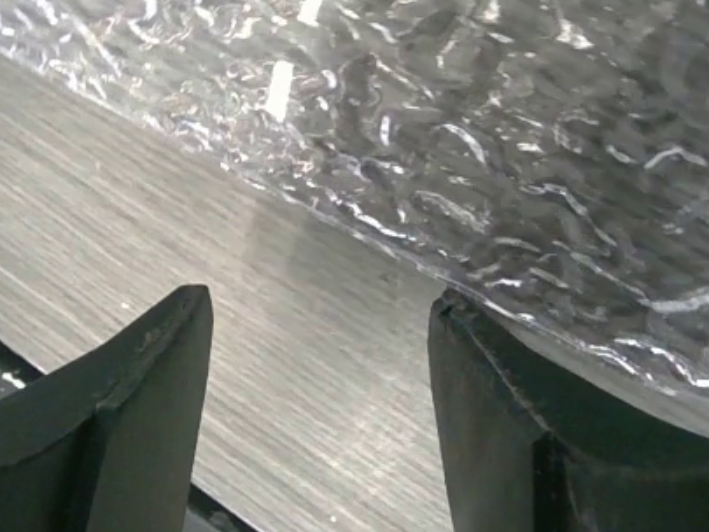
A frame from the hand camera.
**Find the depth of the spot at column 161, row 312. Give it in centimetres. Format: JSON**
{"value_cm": 13}

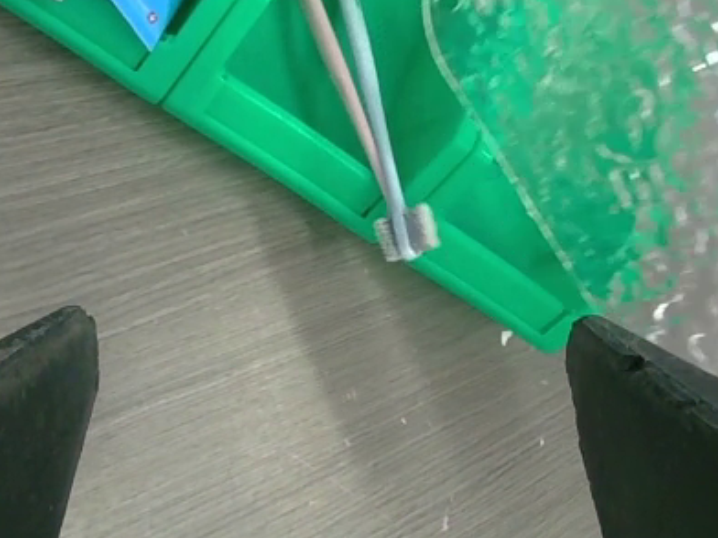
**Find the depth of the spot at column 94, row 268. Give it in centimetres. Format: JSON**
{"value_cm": 34}

